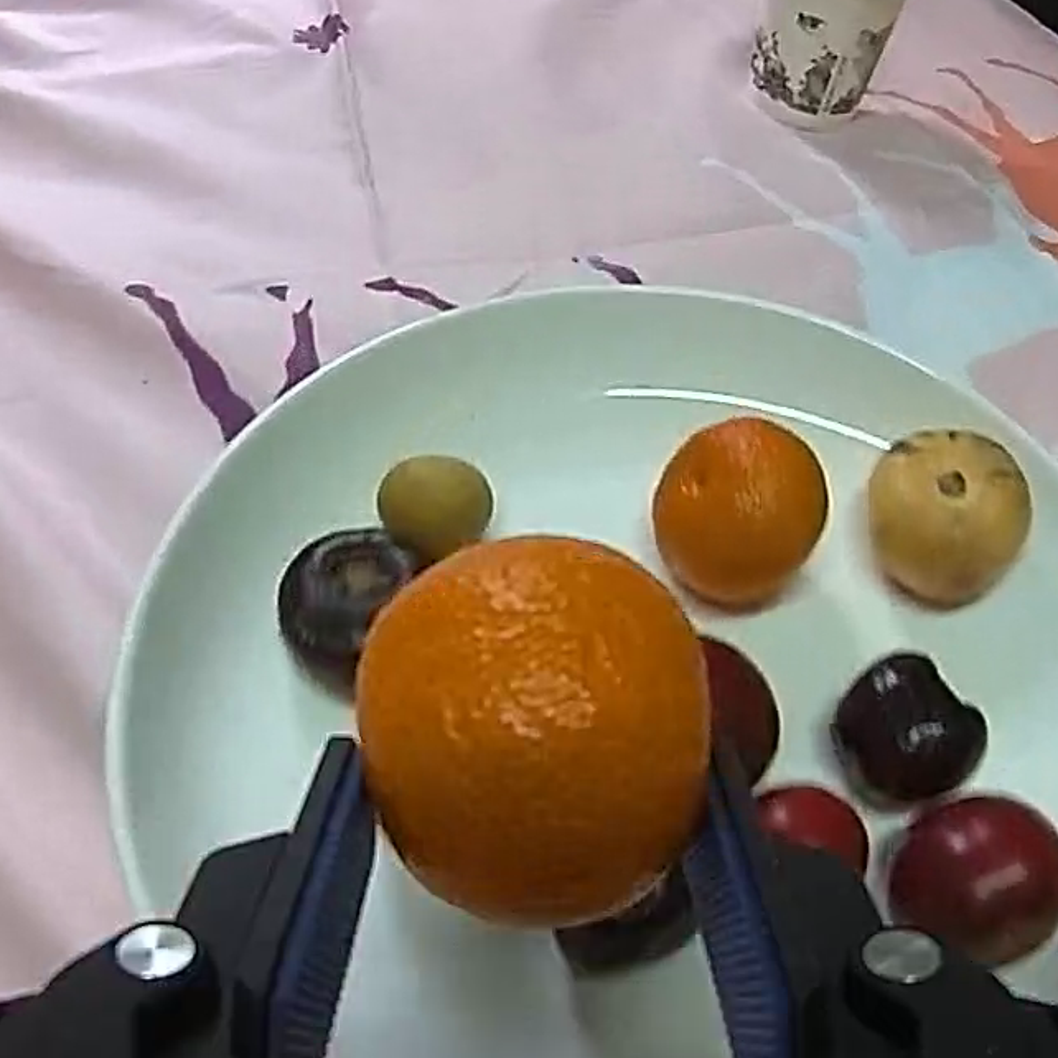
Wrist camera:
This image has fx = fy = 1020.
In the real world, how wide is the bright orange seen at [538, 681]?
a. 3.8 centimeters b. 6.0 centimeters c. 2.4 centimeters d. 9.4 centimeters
a. 3.8 centimeters
